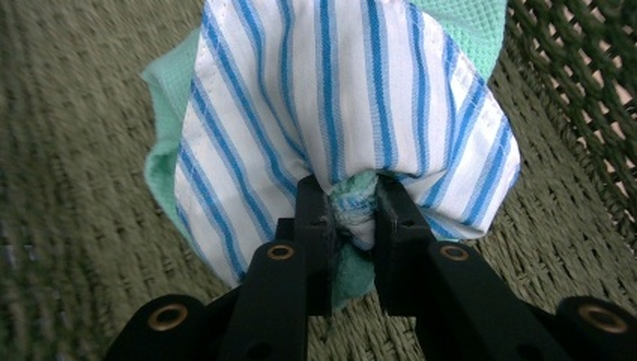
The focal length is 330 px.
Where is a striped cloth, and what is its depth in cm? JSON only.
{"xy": [338, 97], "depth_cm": 8.5}
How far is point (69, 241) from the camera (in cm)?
15.9
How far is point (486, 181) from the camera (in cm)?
9.6
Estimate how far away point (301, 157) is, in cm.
10.3
